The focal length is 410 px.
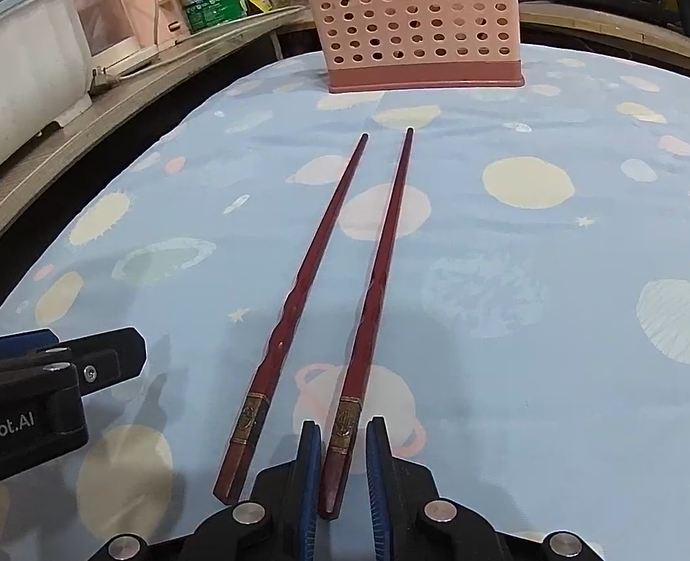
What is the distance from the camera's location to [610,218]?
17.4 centimetres

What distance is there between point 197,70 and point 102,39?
0.36m

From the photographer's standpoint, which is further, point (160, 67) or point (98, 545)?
point (160, 67)

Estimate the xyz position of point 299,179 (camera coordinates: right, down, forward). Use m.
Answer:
(-0.028, -0.064, 0.251)

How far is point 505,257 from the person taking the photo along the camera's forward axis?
0.17 meters

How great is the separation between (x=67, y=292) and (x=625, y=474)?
1.028 feet

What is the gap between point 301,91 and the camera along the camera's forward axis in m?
0.39

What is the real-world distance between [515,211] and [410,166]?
0.235 feet

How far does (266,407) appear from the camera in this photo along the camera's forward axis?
13.9 centimetres

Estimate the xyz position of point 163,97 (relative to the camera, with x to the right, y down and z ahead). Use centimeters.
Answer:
(-21.2, -22.4, 41.7)

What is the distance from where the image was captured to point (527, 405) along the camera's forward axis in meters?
0.12

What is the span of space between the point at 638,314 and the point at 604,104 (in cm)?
24.1

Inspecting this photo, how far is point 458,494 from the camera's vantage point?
10.5cm

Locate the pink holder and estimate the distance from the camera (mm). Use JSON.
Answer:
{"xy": [418, 24], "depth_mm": 304}

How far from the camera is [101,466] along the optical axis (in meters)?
0.13

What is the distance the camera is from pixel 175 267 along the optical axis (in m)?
0.21

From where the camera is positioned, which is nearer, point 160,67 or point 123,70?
point 160,67

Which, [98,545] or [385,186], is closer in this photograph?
[98,545]

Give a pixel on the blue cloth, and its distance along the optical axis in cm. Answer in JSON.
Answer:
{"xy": [573, 353], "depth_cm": 12.9}
